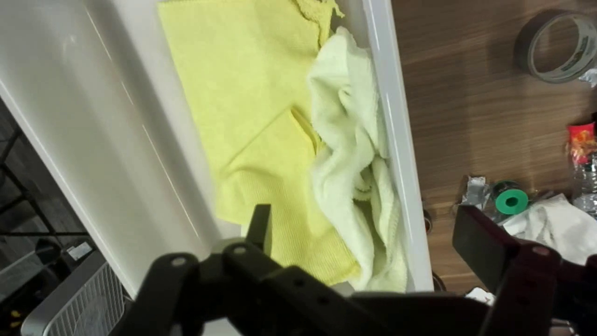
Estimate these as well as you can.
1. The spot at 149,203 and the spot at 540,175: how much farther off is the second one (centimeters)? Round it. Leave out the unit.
24
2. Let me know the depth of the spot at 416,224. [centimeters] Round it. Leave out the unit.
24
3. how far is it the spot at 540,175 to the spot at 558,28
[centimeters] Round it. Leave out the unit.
24
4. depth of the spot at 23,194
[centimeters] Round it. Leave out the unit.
181
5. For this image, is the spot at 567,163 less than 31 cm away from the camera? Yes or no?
no
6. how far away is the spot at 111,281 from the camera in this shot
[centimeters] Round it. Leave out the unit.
206
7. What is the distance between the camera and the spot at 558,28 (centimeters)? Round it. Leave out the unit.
47
